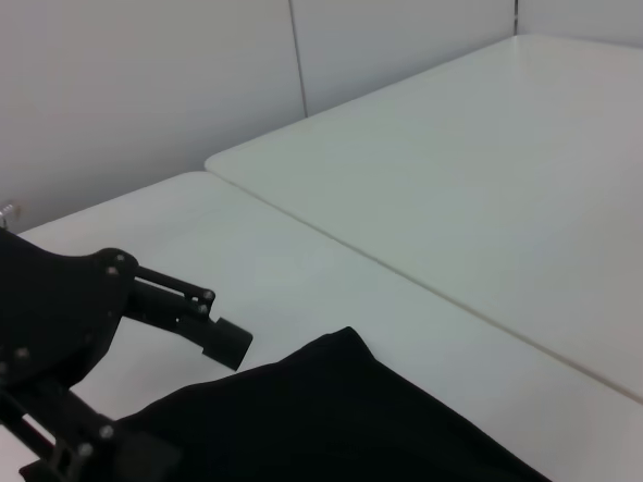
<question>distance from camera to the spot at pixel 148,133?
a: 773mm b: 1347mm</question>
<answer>a: 773mm</answer>
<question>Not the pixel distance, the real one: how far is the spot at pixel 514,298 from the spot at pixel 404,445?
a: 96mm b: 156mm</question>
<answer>b: 156mm</answer>
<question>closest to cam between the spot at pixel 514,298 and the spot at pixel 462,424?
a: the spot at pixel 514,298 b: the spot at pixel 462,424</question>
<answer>b: the spot at pixel 462,424</answer>
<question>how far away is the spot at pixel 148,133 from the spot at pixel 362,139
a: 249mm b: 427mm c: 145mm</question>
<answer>a: 249mm</answer>
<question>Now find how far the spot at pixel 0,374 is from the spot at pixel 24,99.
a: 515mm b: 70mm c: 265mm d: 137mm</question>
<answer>a: 515mm</answer>
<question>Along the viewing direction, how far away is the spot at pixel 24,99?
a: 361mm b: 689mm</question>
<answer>b: 689mm</answer>
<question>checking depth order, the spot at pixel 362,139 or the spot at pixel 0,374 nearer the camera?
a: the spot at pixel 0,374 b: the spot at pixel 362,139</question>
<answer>a: the spot at pixel 0,374</answer>
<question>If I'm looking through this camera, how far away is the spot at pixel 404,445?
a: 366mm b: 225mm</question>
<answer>a: 366mm</answer>
